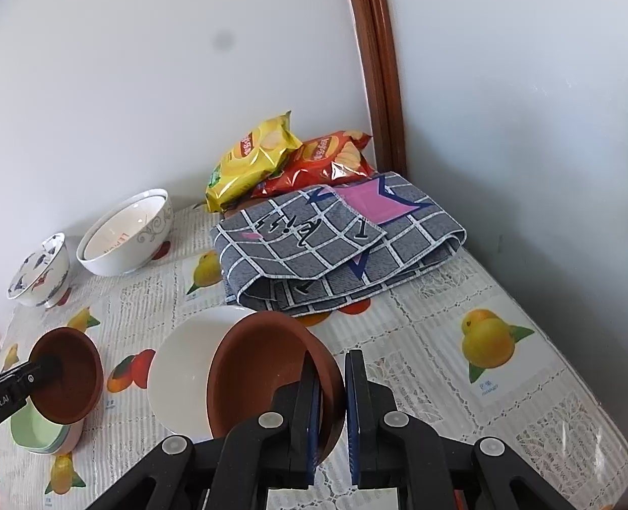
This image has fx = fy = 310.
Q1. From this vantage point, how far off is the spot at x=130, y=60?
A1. roughly 41.3cm

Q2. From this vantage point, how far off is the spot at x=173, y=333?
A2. roughly 25.7cm

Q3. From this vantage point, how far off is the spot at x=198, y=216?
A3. roughly 54.0cm

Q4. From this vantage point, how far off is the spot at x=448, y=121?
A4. roughly 45.1cm

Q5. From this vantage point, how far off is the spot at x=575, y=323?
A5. roughly 30.5cm

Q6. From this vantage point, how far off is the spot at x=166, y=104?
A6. roughly 48.7cm

